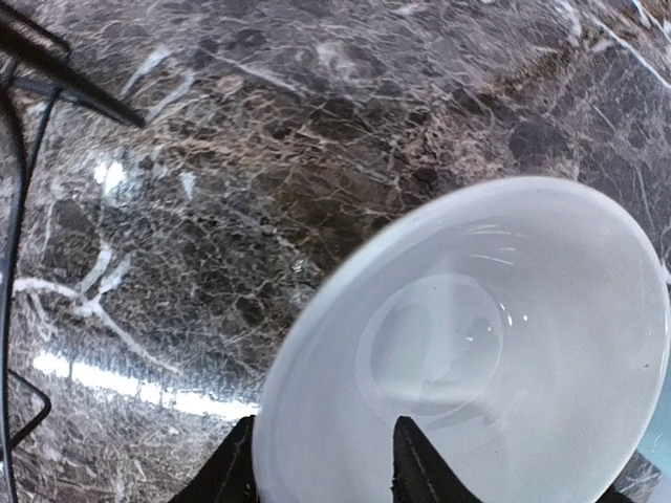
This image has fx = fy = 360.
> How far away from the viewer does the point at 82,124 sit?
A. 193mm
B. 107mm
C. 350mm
B.
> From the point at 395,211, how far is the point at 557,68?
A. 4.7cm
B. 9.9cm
B.
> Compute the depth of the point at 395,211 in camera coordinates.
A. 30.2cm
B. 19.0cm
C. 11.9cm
C.
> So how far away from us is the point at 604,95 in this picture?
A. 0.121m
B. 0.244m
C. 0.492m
A.
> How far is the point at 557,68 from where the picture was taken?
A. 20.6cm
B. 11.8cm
B.
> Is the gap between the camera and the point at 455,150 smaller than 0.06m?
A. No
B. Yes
A.
